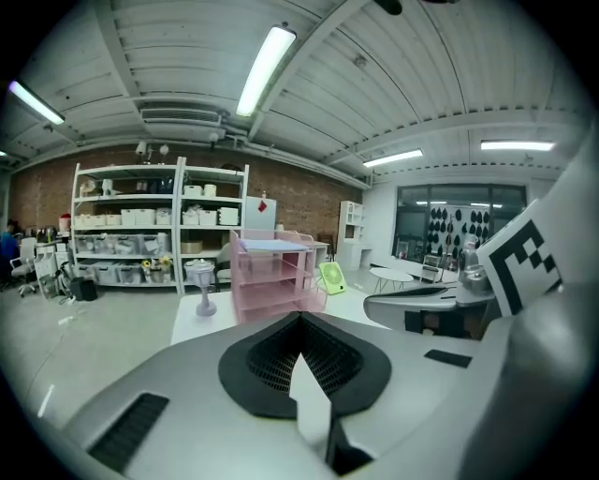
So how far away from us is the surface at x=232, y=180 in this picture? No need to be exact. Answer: 229 centimeters from the camera.
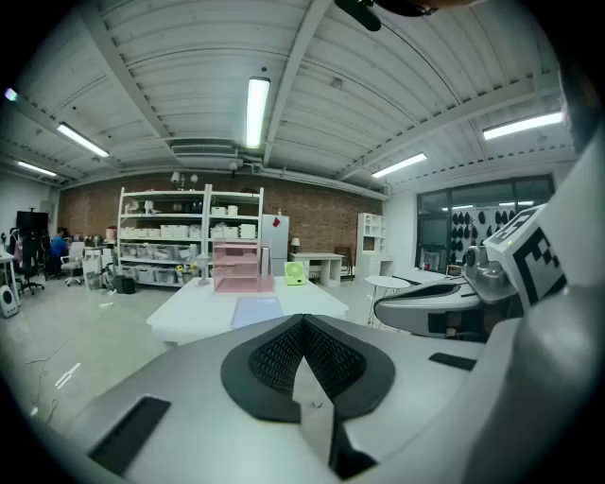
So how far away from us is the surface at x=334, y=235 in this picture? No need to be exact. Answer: 377 centimeters from the camera.
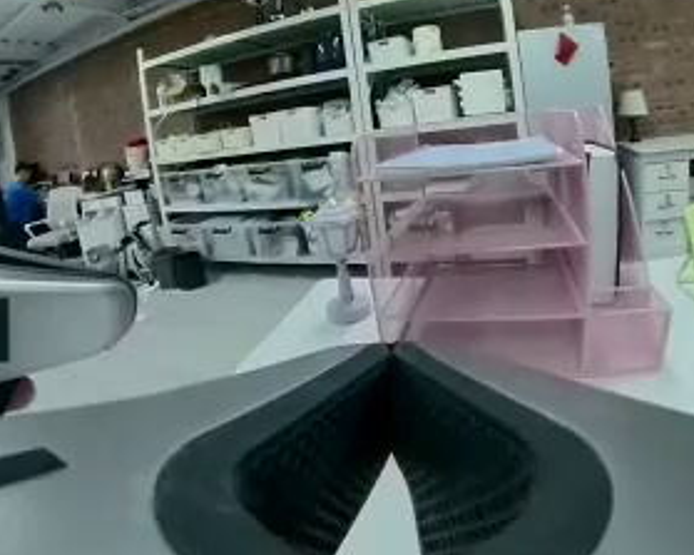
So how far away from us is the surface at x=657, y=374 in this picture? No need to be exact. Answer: 35 centimeters from the camera.
